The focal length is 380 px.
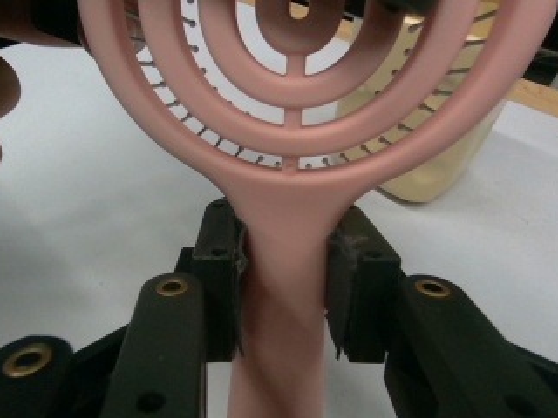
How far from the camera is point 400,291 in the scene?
0.240ft

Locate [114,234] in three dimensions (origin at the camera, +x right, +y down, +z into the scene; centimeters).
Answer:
(-10.3, 1.6, 22.8)

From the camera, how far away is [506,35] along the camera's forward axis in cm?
6.1

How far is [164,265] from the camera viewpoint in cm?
21.5

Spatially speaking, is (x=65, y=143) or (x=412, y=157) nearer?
(x=412, y=157)

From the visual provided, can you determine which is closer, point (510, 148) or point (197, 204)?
point (197, 204)

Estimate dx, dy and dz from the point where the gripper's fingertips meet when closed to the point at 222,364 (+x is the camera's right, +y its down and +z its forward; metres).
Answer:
(-0.025, 0.068, 0.066)

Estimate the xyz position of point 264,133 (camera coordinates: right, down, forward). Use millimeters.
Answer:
(-3, -13, 66)

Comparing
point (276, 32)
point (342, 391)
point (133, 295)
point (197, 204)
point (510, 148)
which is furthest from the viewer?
point (510, 148)

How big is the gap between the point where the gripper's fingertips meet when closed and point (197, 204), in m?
0.15

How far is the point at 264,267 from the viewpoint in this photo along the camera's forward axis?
83 mm

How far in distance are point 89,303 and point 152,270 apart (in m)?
0.04

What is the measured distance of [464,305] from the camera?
69 mm

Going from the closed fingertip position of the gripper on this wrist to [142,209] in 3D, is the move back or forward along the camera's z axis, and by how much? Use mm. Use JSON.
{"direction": "forward", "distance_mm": 131}

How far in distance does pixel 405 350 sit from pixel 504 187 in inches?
9.84

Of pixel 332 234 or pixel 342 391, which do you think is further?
pixel 342 391

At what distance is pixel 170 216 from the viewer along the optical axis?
0.788 ft

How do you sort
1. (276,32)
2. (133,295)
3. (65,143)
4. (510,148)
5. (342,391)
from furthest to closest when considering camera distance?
(510,148)
(65,143)
(133,295)
(342,391)
(276,32)

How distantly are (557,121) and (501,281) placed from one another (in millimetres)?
196

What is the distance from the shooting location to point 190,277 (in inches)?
2.79

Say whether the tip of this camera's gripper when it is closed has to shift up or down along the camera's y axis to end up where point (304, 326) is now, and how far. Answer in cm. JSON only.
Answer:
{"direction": "down", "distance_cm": 2.0}

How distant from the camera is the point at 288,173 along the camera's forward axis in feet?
0.23

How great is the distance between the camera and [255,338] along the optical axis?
3.44 inches

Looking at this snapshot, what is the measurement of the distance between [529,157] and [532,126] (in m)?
0.05

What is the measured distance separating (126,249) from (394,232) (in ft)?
0.54

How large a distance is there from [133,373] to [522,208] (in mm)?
282

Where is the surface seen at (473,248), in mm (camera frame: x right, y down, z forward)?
(115, 24, 239)
